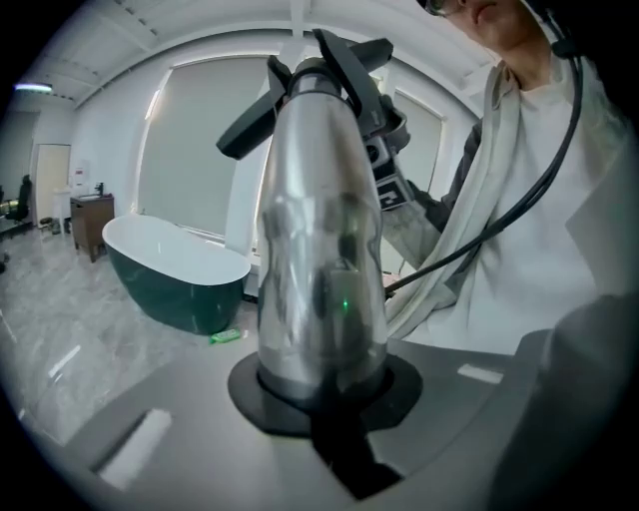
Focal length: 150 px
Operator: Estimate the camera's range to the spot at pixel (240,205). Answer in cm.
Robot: About 123.4 cm from the camera.
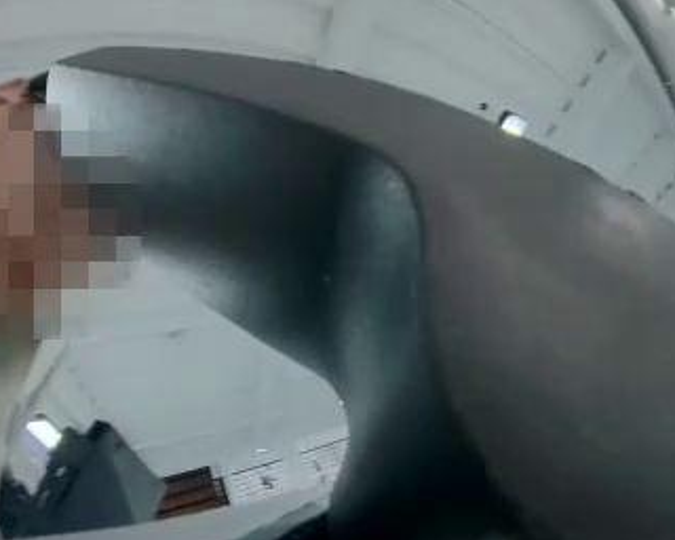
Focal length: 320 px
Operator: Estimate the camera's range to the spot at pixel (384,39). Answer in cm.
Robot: About 164.7 cm from the camera.
